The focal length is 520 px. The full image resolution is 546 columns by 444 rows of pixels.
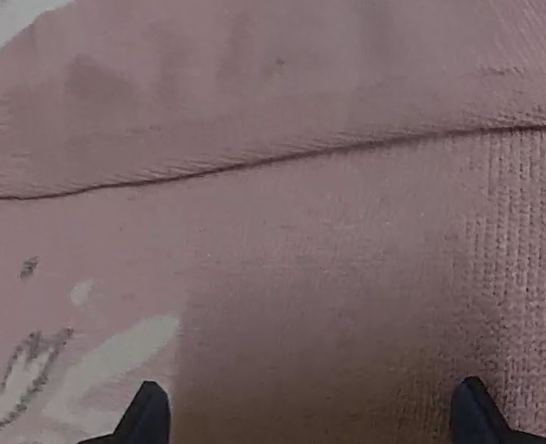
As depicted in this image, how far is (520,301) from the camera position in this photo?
0.107 metres

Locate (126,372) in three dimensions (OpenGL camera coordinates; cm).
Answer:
(-5.1, -5.2, -17.0)

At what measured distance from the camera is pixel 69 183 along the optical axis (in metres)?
0.246

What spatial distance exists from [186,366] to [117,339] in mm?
38

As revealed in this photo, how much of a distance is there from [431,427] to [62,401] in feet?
0.467

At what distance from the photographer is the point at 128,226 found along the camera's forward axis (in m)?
0.207

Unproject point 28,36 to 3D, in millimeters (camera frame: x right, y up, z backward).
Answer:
(-196, 149, -362)

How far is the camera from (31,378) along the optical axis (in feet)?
0.661

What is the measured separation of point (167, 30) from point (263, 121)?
11.1cm

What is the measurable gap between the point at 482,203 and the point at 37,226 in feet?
0.709

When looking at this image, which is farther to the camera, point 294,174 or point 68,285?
point 68,285

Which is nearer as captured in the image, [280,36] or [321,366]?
[321,366]

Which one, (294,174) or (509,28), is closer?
(509,28)

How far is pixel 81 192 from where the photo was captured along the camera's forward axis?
0.783ft

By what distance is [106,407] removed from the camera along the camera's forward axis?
0.169m

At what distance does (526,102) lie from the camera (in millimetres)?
122

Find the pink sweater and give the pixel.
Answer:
(395,57)

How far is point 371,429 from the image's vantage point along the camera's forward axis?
119 millimetres
